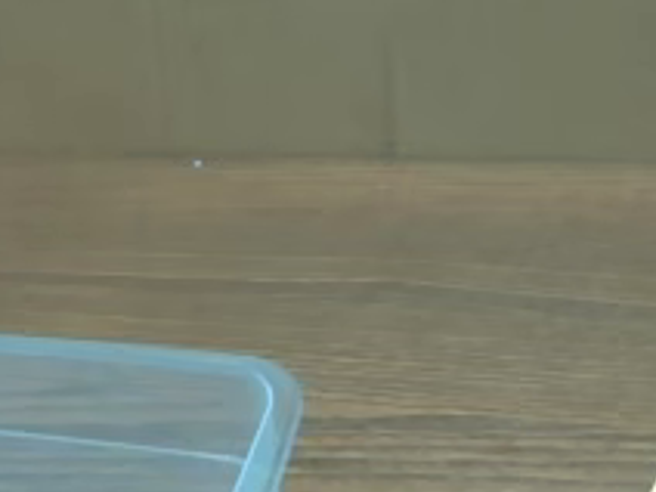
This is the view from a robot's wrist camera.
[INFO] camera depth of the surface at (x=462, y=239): 54.8 centimeters
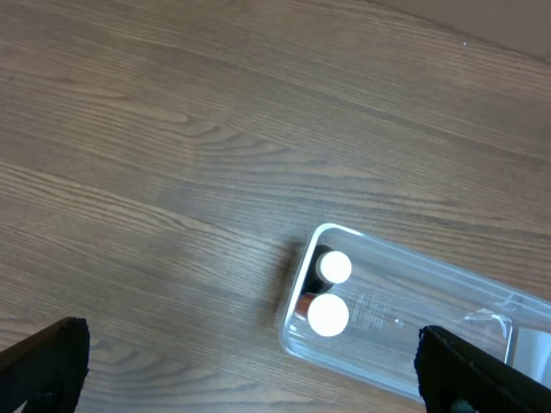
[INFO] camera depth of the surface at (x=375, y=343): 45.9 centimeters
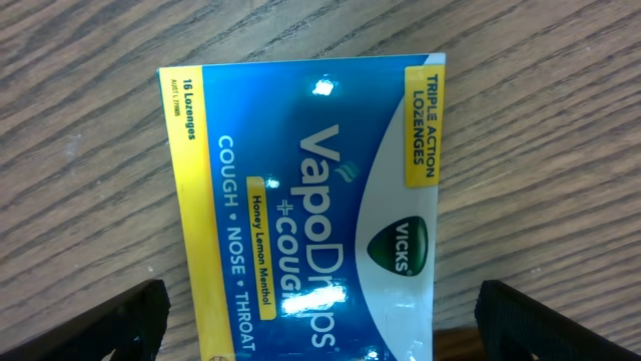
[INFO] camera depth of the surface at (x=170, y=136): 9.4 centimeters
